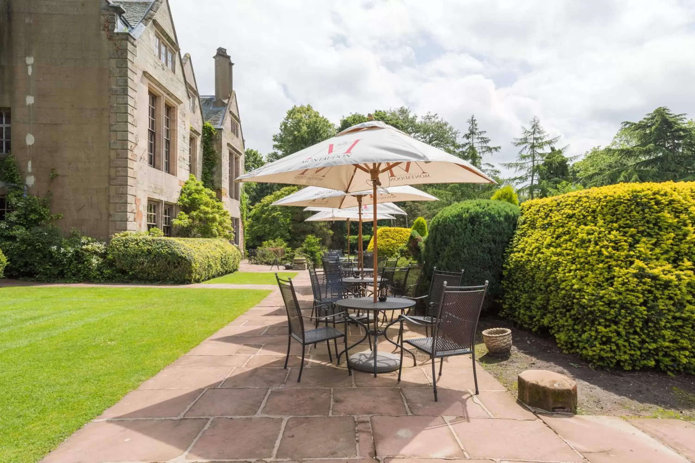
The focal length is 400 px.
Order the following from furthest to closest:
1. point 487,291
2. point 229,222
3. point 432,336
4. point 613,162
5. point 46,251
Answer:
point 613,162 > point 229,222 > point 46,251 > point 487,291 > point 432,336

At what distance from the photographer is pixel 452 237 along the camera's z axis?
672 centimetres

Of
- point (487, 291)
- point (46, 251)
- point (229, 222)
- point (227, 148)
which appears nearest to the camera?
point (487, 291)

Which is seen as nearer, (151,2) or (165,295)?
(165,295)

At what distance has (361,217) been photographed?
9625mm

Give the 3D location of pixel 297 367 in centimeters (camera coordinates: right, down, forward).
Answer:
(-58, 155, 454)

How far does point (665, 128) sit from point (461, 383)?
32.6m

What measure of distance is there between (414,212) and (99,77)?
26.1 meters

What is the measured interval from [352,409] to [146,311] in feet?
19.5

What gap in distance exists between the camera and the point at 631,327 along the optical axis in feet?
13.9

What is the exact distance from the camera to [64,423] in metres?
3.05

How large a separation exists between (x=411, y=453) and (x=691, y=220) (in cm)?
407

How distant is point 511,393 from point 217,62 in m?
24.9

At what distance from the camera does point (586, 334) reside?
4.46 meters

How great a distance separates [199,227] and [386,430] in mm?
15598

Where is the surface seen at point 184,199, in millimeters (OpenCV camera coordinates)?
(-7038, -1397, 17203)

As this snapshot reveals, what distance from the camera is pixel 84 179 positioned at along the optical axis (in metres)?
13.2

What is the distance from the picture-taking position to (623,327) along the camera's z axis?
423 cm

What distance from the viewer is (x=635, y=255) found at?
14.5ft

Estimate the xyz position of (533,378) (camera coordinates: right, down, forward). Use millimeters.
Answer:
(1679, 1330, 3594)

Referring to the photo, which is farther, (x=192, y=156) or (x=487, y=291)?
(x=192, y=156)

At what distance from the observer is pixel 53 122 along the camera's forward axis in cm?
1331

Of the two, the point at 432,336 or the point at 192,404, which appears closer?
the point at 192,404
